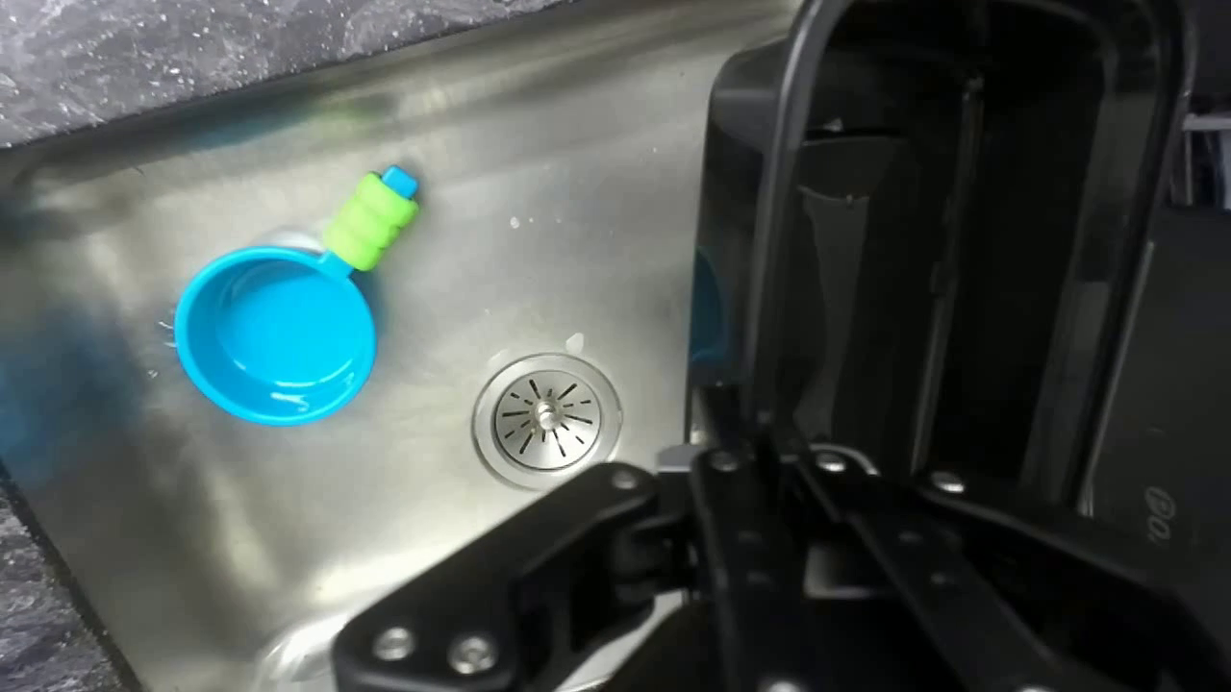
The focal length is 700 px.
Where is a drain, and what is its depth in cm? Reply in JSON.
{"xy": [549, 407], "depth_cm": 54.4}
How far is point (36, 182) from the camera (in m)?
0.42
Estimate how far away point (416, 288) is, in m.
0.50
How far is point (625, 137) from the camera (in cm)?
48.7
